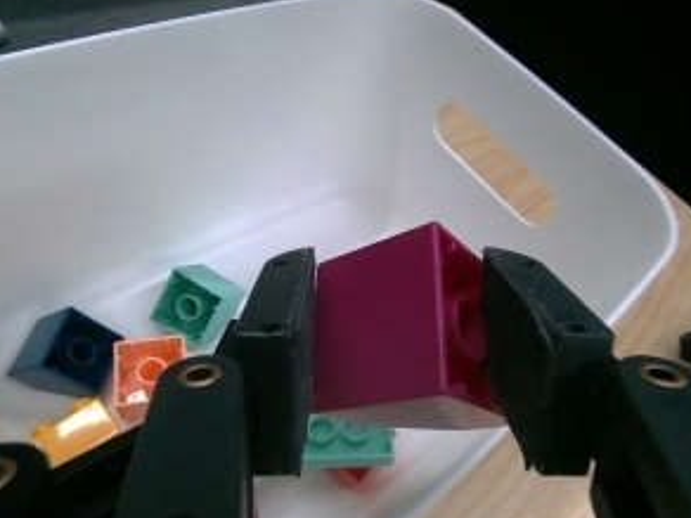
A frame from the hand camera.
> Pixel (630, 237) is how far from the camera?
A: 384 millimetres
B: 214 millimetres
B
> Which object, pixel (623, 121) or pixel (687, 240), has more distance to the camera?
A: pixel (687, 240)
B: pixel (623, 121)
B
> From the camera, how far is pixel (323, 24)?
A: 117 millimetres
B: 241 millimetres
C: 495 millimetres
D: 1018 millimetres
B
